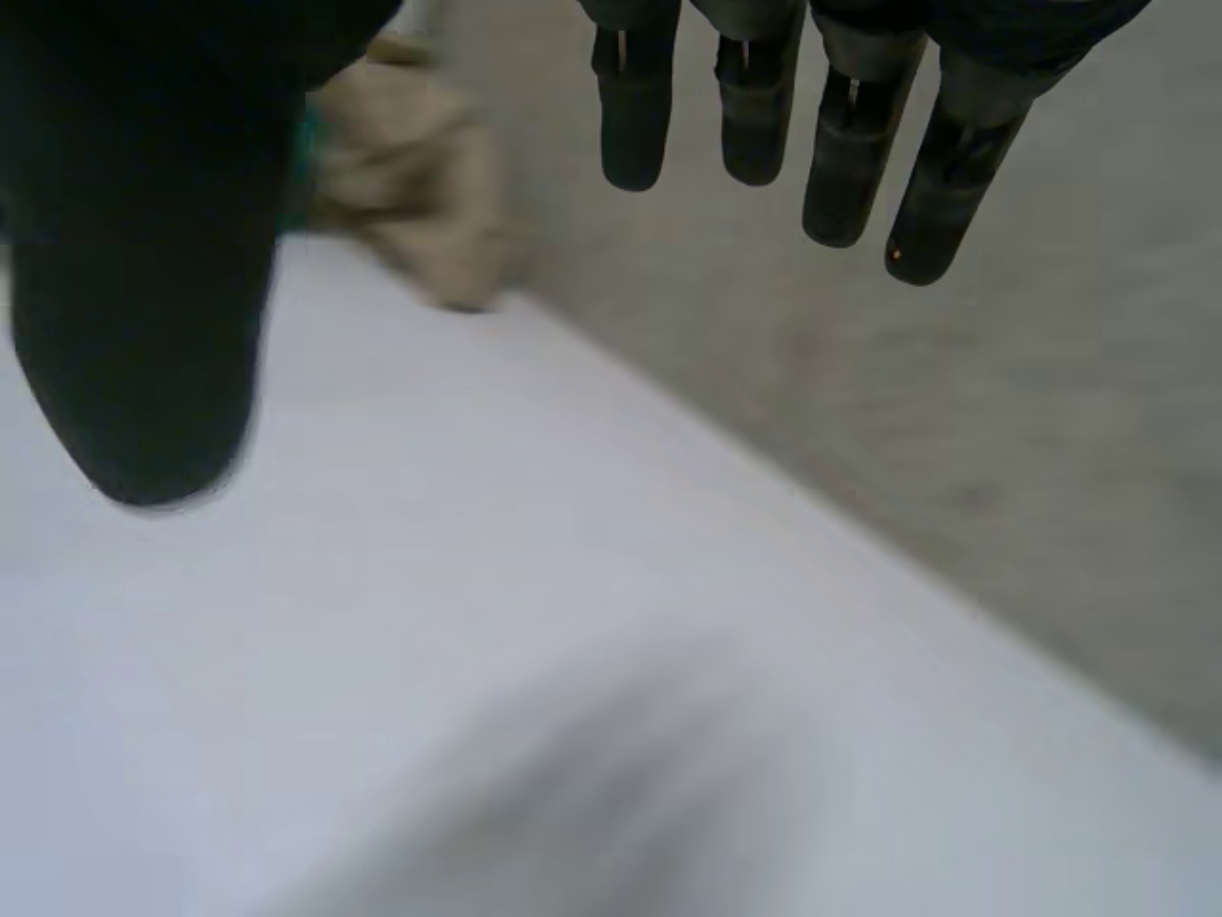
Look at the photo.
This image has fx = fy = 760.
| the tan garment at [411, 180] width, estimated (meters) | 0.169 |
